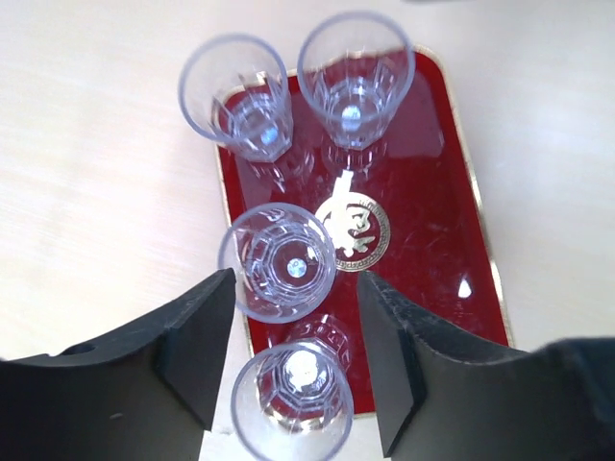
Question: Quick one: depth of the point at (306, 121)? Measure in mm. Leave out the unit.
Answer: 278

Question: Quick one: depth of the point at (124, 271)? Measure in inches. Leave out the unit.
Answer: 11.3

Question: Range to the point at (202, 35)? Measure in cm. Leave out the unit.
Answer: 29.7

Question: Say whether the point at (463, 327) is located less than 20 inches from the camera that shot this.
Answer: Yes.

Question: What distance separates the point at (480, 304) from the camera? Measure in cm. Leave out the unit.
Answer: 25.0

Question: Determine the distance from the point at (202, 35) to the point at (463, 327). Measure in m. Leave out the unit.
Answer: 0.295

